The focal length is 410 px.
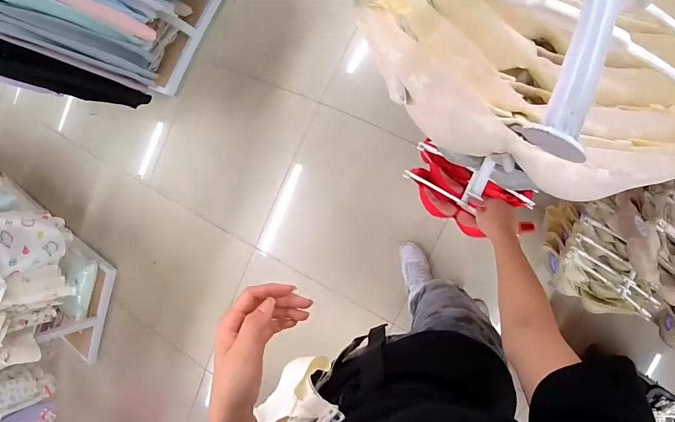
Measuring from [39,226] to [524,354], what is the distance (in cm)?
149.3

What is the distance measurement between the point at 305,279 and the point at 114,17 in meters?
1.113

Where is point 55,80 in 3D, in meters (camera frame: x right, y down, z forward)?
(-0.804, -0.401, 0.926)

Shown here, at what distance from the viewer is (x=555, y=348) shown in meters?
0.355

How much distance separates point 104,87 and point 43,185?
3.559ft

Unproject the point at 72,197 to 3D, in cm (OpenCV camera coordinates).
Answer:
(-133.3, -10.1, 174.3)

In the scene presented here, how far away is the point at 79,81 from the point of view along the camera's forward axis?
0.972 m

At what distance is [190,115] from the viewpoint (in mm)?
1541

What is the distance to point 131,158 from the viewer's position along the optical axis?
5.615ft

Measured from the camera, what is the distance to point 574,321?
3.894 ft

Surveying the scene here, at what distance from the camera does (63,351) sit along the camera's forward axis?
171.8 cm

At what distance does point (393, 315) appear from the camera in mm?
1342

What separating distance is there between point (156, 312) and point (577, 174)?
172.1cm

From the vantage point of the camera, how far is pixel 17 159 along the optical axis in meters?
1.808

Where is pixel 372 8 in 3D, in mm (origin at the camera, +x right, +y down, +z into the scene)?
(21, -121, 220)

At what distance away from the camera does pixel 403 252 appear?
1363mm

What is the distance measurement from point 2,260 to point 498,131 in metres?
1.397
